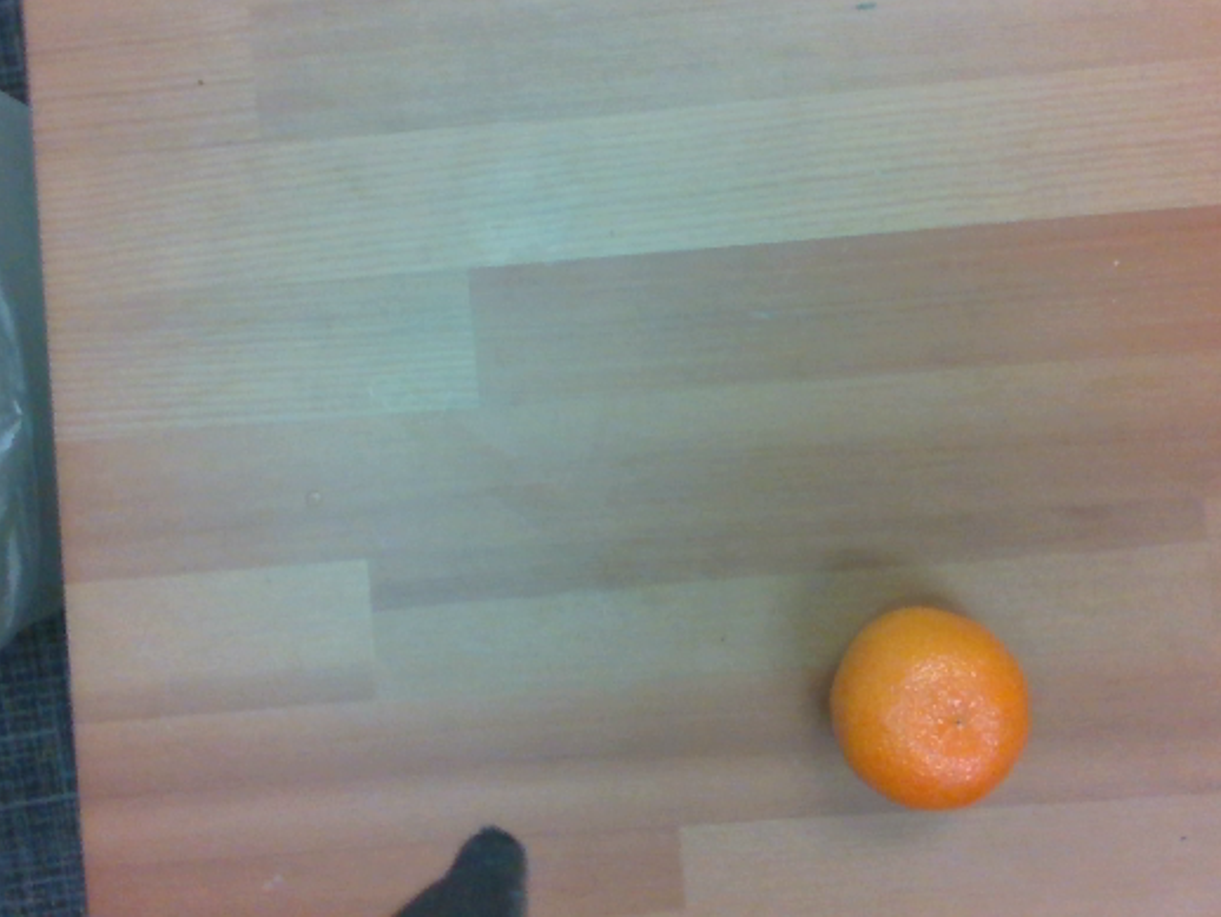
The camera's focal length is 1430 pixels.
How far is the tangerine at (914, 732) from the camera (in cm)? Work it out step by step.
Actual span ≈ 4.8 cm
Endpoints: (879, 792), (980, 625)
Span in pixels = √((980 - 879)² + (792 - 625)²) = 195 px
Depth = focal length · actual span / span in pixels = 1430 · 4.8 / 195 = 35.2 cm
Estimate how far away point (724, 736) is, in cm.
37.6
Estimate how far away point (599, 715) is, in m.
0.38
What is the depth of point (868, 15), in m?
0.38
